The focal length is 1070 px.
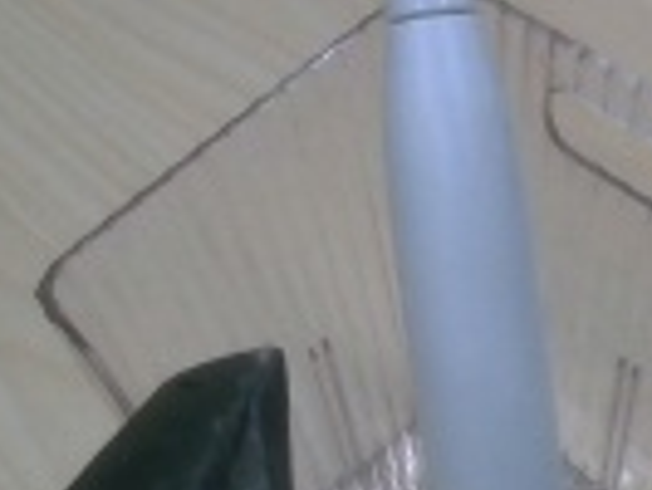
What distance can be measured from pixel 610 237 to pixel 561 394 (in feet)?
0.176

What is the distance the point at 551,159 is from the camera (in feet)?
0.633

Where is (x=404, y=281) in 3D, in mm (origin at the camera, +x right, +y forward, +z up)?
(14, 179, -6)

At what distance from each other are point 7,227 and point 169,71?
0.077 meters

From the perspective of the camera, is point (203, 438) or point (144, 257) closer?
point (203, 438)

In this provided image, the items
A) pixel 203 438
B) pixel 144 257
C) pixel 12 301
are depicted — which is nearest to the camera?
pixel 203 438

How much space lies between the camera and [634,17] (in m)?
0.361

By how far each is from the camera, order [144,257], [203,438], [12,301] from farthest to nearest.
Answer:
1. [12,301]
2. [144,257]
3. [203,438]

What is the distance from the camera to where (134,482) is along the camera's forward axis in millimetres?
77

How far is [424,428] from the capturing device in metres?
0.180

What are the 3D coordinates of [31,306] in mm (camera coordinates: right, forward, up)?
(-79, 311, -18)

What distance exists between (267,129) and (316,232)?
0.028 m

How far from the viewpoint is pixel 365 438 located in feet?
0.824

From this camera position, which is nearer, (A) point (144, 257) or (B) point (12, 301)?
(A) point (144, 257)

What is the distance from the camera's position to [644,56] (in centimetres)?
34.7

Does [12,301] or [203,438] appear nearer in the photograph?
[203,438]

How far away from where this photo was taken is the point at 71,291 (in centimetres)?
17.3

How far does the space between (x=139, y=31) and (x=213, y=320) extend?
0.702 ft

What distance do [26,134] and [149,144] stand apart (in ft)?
0.132

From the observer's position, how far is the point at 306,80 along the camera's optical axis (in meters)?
0.185

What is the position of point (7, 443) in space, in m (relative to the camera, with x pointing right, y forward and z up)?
(-0.078, 0.282, -0.051)

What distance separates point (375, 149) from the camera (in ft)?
0.672

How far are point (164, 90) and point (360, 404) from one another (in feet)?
0.526
